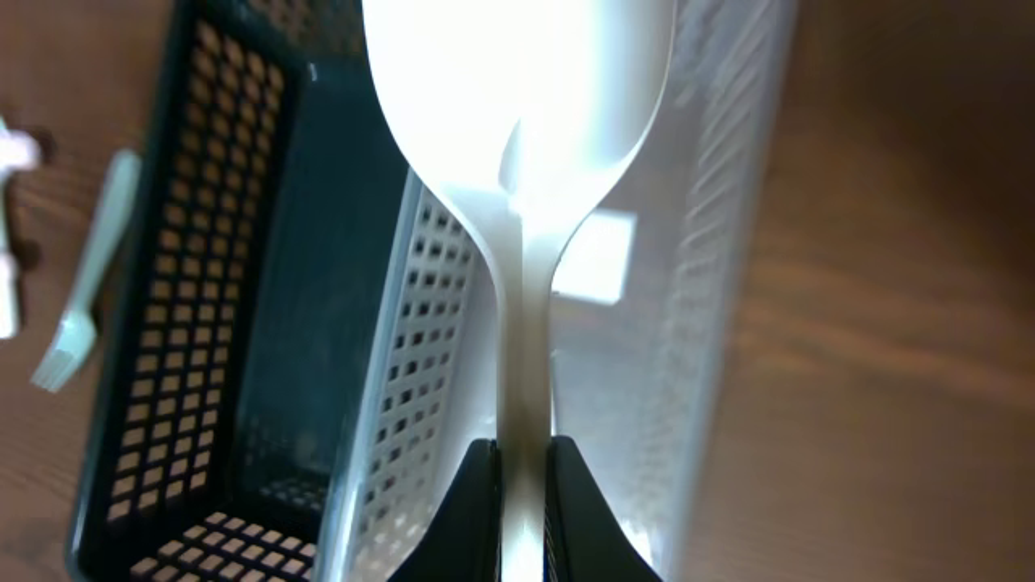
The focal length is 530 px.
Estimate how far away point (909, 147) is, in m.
0.258
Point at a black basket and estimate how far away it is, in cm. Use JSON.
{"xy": [275, 199], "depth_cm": 30.4}
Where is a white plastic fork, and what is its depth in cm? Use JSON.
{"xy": [70, 348], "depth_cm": 34.3}
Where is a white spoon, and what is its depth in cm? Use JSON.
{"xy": [519, 81], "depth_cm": 10.5}
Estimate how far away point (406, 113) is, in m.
0.107
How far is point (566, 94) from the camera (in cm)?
10.6
